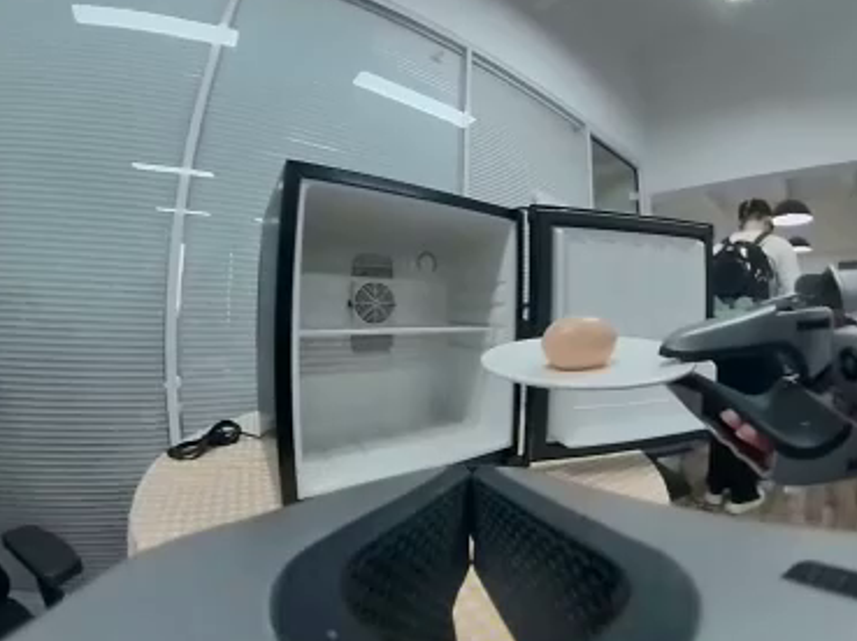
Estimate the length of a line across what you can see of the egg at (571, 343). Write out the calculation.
Real size ≈ 5.3 cm
Edges: (542, 343), (614, 343)
Size in the image = 614 − 542 = 72 px
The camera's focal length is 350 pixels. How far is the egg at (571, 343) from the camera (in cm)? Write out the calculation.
Distance from the camera = focal length × real size / size in the image = 350 × 5.3 / 72 = 25.8 cm
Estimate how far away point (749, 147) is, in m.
2.33
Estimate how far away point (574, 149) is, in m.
2.22
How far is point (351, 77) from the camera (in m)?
1.24
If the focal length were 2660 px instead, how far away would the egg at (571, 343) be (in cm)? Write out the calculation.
Distance from the camera = focal length × real size / size in the image = 2660 × 5.3 / 72 = 195.8 cm
